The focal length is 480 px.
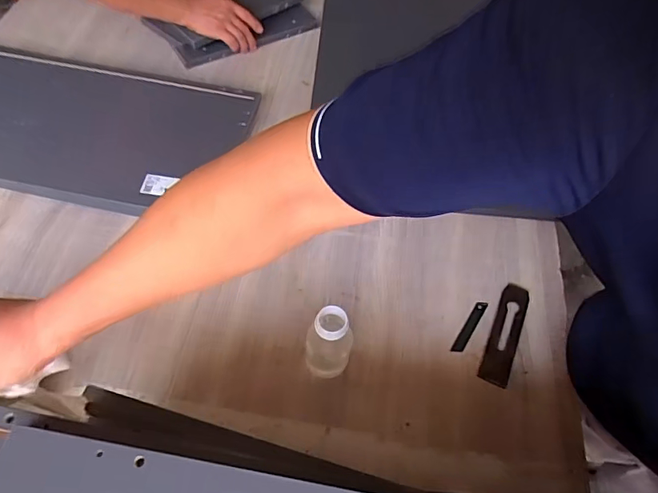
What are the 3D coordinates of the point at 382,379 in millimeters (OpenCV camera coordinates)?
(75, 189, 674)

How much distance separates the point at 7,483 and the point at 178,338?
333 mm

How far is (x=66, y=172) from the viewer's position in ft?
3.63

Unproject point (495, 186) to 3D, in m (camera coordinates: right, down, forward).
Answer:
(0.087, -0.031, 0.249)

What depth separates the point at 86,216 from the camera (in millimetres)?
795

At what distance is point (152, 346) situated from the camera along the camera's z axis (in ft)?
2.21

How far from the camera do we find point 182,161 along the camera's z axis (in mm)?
1098

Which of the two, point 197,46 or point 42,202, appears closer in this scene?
point 42,202

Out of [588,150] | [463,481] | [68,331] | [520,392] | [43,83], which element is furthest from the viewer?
[43,83]

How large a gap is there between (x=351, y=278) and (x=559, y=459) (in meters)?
0.38

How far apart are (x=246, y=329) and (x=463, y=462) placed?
1.136 feet

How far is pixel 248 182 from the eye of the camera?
299mm

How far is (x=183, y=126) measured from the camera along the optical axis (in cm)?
102.3

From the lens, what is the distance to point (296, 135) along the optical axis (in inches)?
11.74

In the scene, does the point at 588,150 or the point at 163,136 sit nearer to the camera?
the point at 588,150

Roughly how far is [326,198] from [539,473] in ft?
1.75

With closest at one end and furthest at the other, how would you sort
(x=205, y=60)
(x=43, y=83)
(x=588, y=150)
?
(x=588, y=150)
(x=43, y=83)
(x=205, y=60)

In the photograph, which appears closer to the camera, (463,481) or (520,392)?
(463,481)

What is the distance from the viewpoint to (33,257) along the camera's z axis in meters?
0.76

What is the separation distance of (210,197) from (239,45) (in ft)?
2.79

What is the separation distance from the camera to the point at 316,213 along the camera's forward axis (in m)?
0.32

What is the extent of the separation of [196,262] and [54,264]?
1.746 ft

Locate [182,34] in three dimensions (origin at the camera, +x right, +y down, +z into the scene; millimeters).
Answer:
(-313, -453, 1015)
